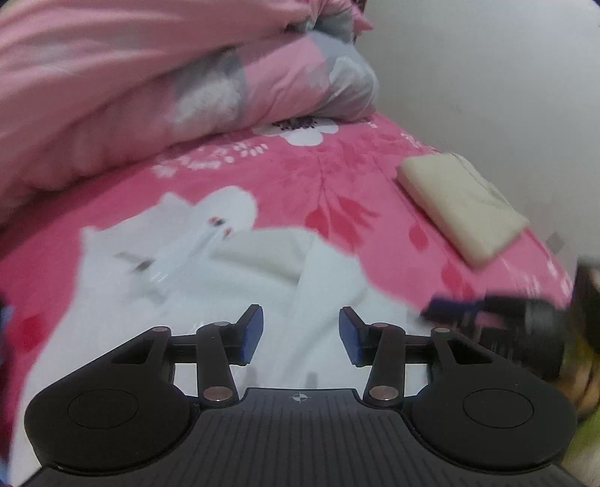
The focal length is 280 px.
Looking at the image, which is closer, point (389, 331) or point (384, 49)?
point (389, 331)

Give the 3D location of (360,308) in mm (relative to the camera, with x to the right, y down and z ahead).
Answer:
(62, 65, 286)

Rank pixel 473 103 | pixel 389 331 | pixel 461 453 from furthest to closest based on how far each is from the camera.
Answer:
pixel 473 103 > pixel 389 331 > pixel 461 453

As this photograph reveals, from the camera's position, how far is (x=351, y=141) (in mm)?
587

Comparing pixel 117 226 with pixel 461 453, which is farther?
pixel 117 226

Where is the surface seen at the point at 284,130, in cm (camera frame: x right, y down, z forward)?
(-3.6, -24.2, 55.2)

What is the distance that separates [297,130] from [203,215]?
12.60 inches

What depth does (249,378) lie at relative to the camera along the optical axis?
0.766ft

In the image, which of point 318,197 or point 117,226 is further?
point 318,197

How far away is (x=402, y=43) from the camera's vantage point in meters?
1.22

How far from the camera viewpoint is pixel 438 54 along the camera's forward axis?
108.2 centimetres

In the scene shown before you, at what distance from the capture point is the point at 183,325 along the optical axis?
0.833ft

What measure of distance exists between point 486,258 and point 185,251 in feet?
1.44

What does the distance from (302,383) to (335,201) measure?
28.4 cm

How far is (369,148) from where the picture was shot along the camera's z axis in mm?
584

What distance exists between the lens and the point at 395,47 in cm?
127.3

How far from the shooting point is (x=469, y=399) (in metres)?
0.06

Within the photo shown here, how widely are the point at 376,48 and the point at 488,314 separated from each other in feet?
5.76

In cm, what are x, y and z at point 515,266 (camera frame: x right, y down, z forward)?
(40.6, 3.8, 42.0)

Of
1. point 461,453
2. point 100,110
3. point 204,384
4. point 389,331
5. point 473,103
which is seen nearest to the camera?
point 461,453

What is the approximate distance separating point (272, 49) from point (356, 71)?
0.21m

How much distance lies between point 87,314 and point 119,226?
0.14m

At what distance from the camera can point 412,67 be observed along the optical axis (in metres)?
1.25
